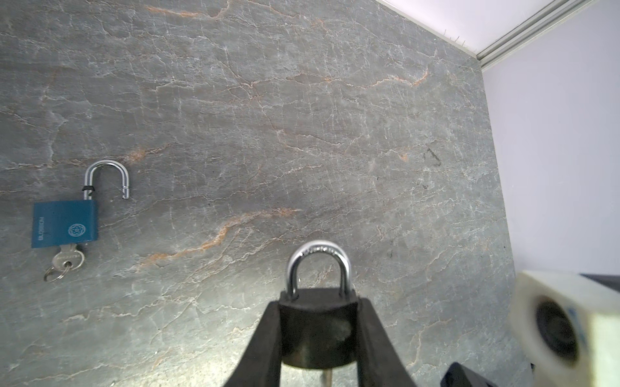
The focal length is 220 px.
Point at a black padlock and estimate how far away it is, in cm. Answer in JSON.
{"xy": [317, 312], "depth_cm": 8.2}
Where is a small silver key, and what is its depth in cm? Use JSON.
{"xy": [69, 257], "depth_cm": 18.6}
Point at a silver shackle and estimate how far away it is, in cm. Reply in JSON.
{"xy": [317, 246], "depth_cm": 8.4}
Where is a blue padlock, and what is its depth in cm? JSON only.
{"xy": [63, 221], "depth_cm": 18.4}
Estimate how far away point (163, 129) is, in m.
0.238
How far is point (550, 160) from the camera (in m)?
0.470
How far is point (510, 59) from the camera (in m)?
0.552
